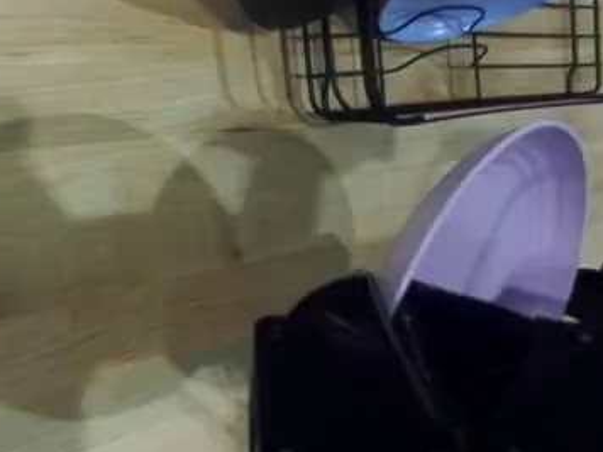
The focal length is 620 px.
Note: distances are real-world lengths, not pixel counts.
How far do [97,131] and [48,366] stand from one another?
14.3 centimetres

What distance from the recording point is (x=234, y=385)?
1.399 feet

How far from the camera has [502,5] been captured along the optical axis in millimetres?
518

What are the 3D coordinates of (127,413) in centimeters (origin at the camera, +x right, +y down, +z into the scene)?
(-11.0, 11.9, 37.8)

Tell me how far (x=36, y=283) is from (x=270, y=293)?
16.5 cm

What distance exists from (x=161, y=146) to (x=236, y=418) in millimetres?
196

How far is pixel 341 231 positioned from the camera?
0.48 meters

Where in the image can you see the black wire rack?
(481, 87)

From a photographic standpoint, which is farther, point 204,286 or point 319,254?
point 319,254

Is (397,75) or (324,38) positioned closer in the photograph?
(324,38)

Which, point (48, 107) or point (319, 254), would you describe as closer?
point (48, 107)

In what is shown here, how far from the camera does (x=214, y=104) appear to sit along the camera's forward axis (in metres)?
0.41

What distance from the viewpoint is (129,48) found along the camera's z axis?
37.6 centimetres

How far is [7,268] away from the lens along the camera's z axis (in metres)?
0.33

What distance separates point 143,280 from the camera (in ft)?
1.25

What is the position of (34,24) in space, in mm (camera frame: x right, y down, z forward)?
(-151, -114, 342)

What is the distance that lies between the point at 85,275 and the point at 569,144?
26.5 cm

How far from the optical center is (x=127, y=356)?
377 millimetres
